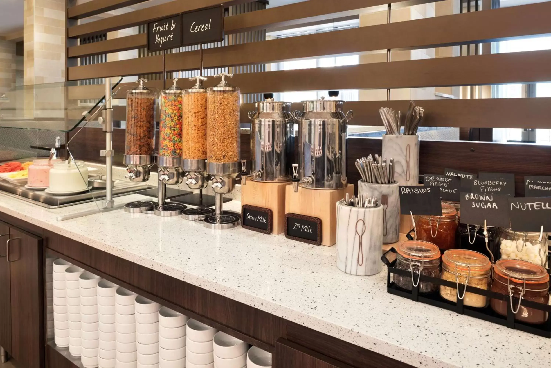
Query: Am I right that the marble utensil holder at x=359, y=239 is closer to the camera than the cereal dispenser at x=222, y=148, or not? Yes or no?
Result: Yes.
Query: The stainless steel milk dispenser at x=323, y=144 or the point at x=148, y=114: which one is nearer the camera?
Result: stainless steel milk dispenser at x=323, y=144
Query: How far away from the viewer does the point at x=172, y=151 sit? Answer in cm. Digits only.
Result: 204.3
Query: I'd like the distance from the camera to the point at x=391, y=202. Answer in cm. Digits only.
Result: 166.8
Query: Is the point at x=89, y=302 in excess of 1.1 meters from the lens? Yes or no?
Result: Yes.
